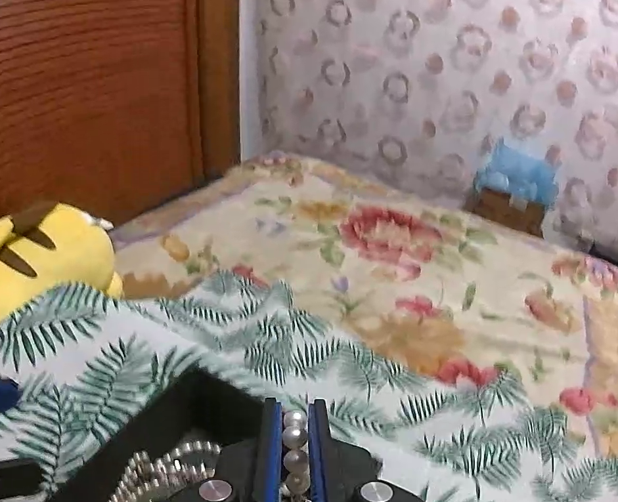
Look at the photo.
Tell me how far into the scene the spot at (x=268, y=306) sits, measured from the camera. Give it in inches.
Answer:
27.4 inches.
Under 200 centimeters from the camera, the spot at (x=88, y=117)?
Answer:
Yes.
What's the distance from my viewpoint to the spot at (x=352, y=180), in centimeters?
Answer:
134.2 centimeters.
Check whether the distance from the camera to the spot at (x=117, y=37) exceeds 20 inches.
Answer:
Yes.
